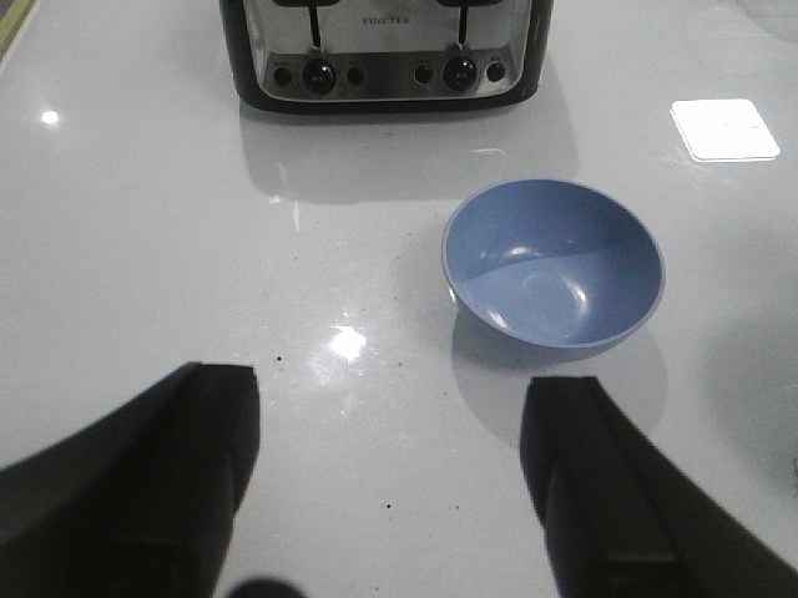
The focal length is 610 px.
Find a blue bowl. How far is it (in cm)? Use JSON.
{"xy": [550, 262], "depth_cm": 43.1}
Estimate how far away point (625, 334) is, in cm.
33.7
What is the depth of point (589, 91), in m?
0.56
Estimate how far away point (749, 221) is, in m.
0.47
